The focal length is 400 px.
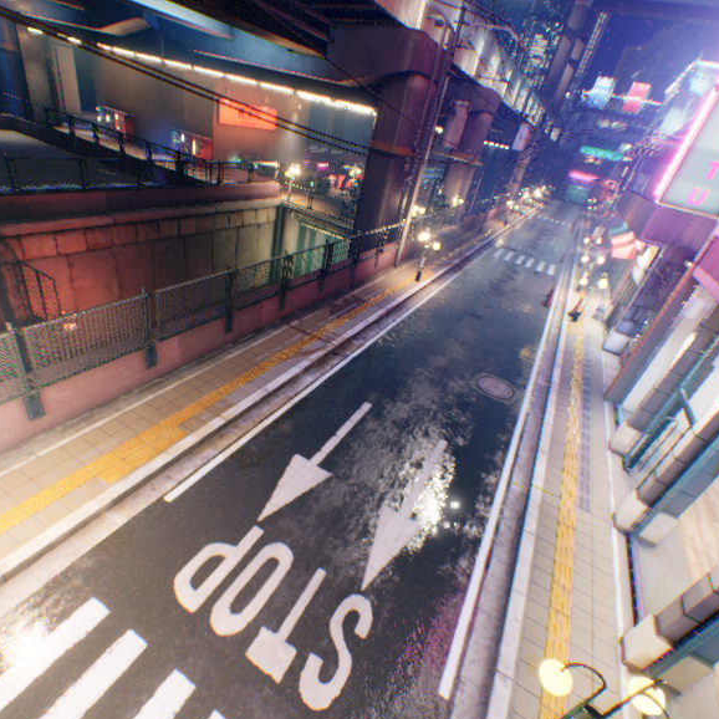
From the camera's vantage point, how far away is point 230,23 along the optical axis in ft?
48.5

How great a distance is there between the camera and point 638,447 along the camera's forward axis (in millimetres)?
9356

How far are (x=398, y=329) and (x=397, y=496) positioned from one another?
306 inches

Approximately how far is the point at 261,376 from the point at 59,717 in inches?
269

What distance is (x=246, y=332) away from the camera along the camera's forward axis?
1148 cm

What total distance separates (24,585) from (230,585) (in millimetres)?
2703

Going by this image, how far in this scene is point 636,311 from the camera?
15505 millimetres

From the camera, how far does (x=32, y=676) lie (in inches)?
178

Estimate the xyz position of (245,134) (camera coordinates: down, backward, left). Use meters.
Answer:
(-18.26, -32.78, 9.32)

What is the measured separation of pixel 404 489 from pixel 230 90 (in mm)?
33071

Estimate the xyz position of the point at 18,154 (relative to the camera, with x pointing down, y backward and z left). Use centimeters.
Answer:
(-1174, -2292, 1967)

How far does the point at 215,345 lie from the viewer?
10.5 metres

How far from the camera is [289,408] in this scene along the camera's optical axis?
957 cm

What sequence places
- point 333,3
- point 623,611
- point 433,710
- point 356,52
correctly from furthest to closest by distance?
1. point 356,52
2. point 333,3
3. point 623,611
4. point 433,710

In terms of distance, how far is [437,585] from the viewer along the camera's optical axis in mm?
6545

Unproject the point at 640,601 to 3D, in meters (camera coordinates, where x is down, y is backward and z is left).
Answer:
(4.14, -6.77, -4.79)

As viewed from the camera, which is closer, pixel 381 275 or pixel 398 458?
pixel 398 458

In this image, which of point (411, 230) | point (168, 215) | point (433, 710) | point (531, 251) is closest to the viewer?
point (433, 710)

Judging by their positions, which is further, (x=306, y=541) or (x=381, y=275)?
(x=381, y=275)

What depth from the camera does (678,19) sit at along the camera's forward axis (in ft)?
171

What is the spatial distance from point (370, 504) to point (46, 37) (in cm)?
4221

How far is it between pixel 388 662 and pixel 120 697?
334cm

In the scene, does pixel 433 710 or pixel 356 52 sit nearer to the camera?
pixel 433 710
